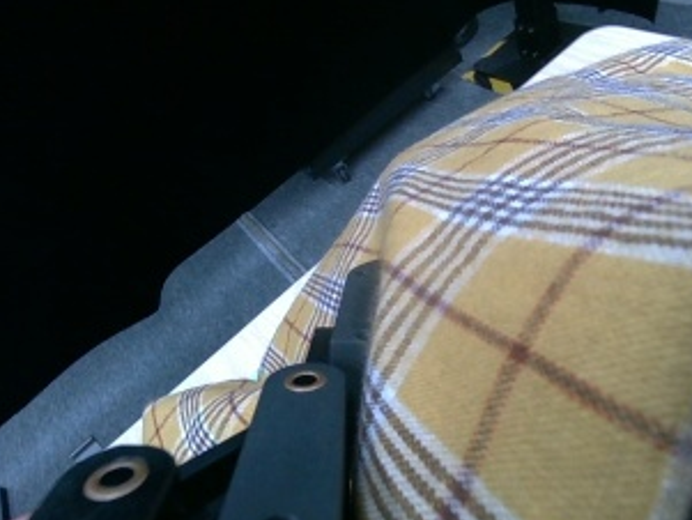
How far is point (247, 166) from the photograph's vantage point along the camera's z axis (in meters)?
1.256

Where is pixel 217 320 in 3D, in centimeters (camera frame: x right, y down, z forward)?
(-32.4, 15.6, 130.3)

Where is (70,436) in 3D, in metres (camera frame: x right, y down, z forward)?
(-0.670, 0.430, 1.272)

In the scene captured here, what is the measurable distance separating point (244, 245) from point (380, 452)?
1.385 meters

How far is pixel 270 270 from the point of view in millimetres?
1332

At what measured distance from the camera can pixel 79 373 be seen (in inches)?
54.35

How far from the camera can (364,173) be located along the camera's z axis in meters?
1.413

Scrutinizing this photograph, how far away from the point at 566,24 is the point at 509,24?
0.255 meters

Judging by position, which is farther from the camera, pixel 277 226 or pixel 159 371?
pixel 277 226

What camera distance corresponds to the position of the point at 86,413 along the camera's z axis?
1.296 metres

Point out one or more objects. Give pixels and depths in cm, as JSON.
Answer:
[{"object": "fabric", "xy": [598, 337], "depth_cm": 5.2}]

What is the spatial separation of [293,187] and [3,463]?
1.012 m

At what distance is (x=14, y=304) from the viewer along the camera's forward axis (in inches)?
43.08

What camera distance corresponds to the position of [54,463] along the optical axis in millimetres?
1244

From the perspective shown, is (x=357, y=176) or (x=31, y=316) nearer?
(x=31, y=316)

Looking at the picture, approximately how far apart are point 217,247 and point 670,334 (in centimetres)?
146.6

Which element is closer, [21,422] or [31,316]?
[31,316]

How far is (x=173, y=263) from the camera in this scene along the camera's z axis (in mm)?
1280
